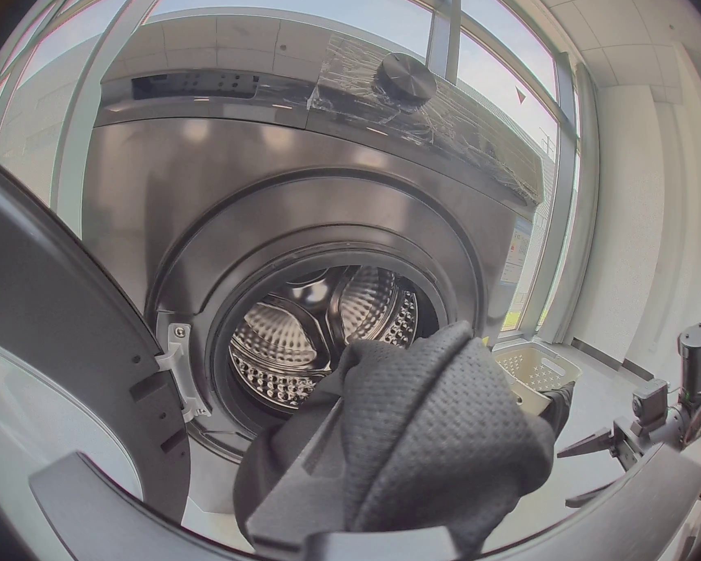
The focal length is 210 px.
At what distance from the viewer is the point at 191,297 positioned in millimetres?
173

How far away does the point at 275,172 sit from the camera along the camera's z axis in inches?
6.16

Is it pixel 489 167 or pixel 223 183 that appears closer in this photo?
pixel 223 183

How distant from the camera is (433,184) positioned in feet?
0.65

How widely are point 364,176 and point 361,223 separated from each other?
4.5 cm

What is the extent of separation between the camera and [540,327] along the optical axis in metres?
1.53

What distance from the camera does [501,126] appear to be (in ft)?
0.68

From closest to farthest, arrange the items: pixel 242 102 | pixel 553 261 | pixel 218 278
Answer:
1. pixel 242 102
2. pixel 218 278
3. pixel 553 261

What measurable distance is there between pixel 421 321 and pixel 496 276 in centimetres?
13.6

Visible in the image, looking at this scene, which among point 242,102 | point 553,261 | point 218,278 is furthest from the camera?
point 553,261

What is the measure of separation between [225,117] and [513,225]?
0.36 m

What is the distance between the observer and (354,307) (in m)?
0.57

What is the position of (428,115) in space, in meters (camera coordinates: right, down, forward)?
(0.074, -0.163, 0.168)

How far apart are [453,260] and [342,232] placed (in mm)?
145

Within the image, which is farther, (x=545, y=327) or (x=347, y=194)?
(x=545, y=327)

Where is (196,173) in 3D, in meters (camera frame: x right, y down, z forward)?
(-0.123, -0.084, 0.137)

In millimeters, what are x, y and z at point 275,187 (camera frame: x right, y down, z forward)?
(-64, -79, 168)

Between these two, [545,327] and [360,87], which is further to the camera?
[545,327]

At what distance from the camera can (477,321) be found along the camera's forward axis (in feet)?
0.98

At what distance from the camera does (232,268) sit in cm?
17.8

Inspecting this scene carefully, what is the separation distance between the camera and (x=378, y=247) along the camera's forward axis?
0.21 m

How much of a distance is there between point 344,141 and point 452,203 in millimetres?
134

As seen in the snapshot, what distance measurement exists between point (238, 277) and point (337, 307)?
366mm
